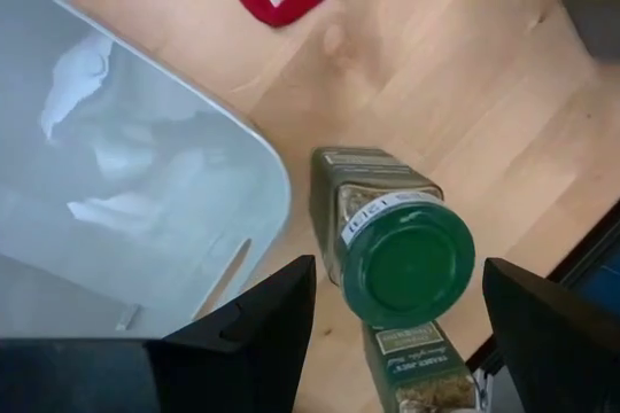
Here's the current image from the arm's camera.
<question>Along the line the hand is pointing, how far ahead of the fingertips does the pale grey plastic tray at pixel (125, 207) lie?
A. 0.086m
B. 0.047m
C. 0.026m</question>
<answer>A.</answer>
